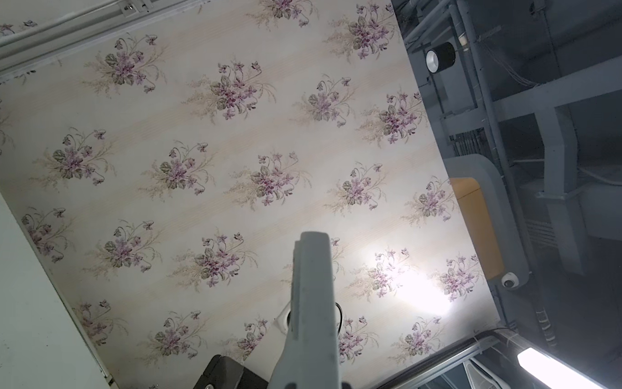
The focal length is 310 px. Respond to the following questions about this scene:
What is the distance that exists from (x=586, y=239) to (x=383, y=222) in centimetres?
211.5

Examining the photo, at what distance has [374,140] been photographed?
2.672ft

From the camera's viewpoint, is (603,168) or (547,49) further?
(547,49)

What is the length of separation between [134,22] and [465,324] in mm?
1091

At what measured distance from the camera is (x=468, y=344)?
831 millimetres

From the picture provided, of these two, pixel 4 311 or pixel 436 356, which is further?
pixel 436 356

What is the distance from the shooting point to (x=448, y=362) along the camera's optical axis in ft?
2.660

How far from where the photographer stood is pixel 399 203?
2.718 ft

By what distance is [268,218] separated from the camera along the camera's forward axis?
77.7 cm

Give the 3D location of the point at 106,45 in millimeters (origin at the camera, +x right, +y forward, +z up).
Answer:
(-441, 704, 298)

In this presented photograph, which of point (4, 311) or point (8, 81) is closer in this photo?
point (4, 311)

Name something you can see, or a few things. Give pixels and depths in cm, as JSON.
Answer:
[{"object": "case", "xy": [312, 331], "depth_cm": 7.0}]

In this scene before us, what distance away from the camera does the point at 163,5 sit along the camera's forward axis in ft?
2.296

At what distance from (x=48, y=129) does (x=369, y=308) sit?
2.790ft

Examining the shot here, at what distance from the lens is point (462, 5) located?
223.0 centimetres

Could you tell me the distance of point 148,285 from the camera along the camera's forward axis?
73.3 cm

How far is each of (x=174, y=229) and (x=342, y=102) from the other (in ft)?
1.654

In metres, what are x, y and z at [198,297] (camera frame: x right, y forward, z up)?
(-0.278, 0.752, -0.240)
